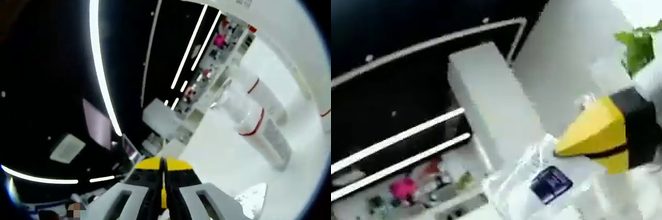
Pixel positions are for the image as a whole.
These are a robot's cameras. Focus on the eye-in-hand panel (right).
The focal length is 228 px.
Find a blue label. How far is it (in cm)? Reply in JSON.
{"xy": [538, 185], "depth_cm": 13.2}
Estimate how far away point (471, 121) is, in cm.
328.2
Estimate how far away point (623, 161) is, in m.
0.130
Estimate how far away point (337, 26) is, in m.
1.643
